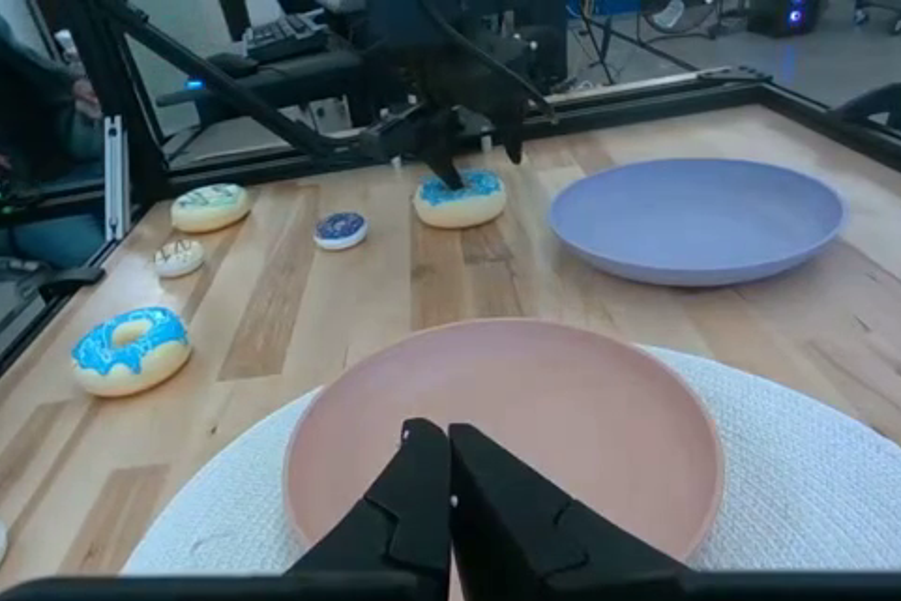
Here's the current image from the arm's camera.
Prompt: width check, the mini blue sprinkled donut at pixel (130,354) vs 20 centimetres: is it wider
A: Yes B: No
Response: B

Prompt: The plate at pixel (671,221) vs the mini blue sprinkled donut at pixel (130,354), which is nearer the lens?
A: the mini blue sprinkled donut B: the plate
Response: A

